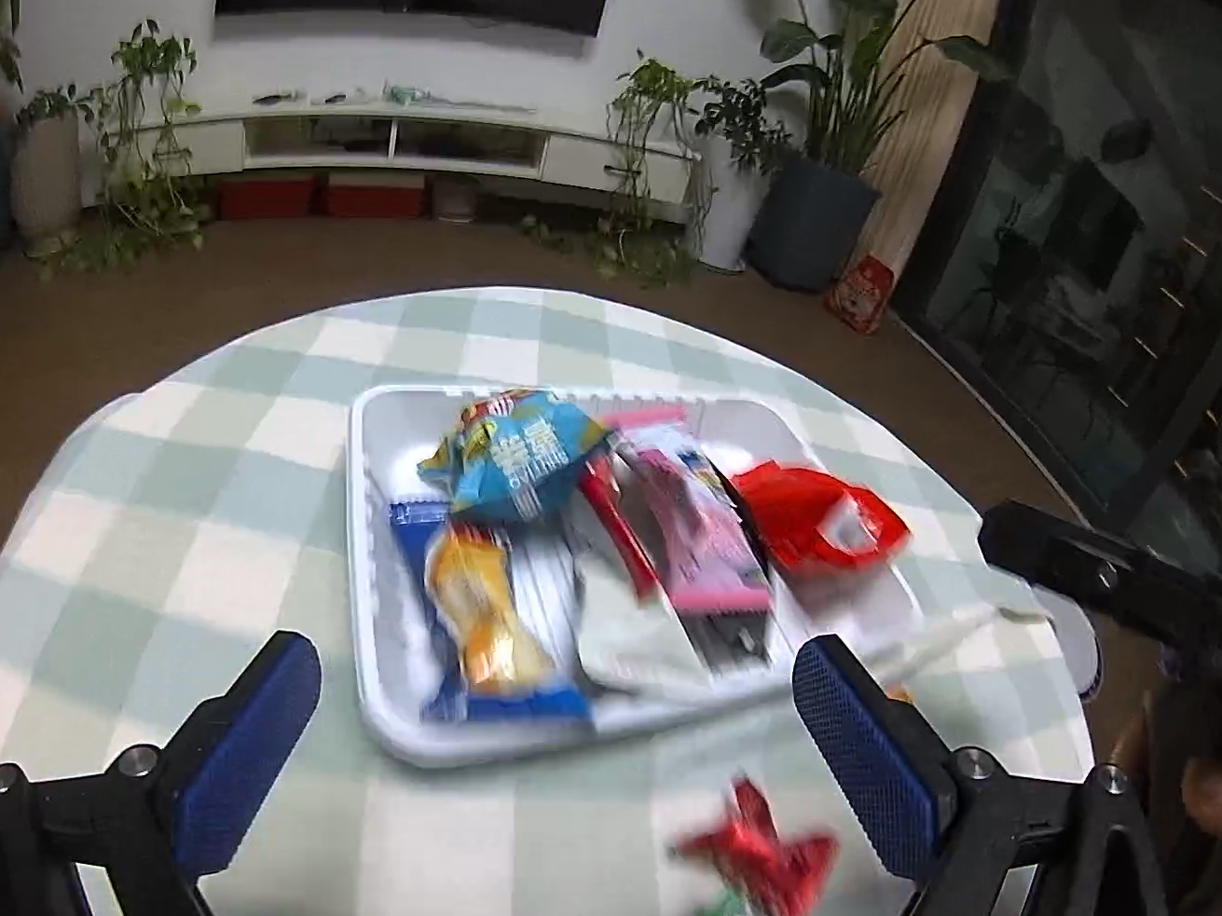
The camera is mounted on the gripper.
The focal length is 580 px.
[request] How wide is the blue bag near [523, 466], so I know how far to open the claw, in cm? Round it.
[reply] 7 cm
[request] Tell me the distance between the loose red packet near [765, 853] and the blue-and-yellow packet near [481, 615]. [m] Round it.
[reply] 0.14 m
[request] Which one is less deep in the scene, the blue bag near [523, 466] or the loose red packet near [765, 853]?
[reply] the loose red packet
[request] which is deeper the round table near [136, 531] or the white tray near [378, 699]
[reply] the round table
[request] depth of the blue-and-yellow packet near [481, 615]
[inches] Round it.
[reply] 8 in
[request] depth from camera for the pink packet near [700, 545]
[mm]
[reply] 239 mm
